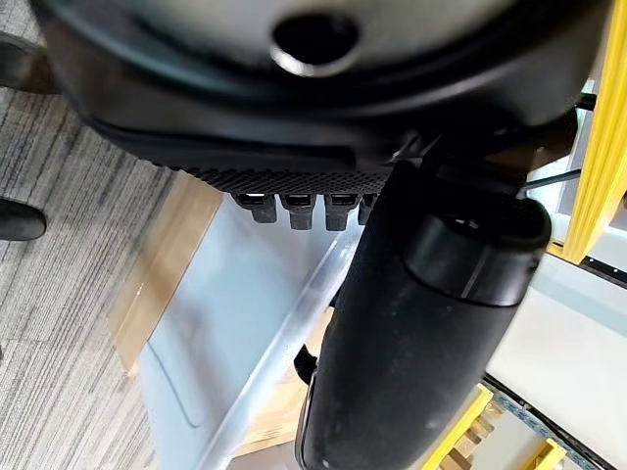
Depth to the spot at pixel 316,448, please. (in m) Digits only.
0.082
distance from camera to the spot at pixel 223,235? (in m) Digits only.
0.475
I need to know: is the spot at pixel 41,305 over 1 m from the camera? (yes/no)
No.
How far is the spot at pixel 20,173 from the spot at pixel 41,305? (in m) Digits only.
0.254
Estimate the distance that separates the spot at pixel 316,448 and the spot at pixel 243,185. (in m) Digits only.
0.079
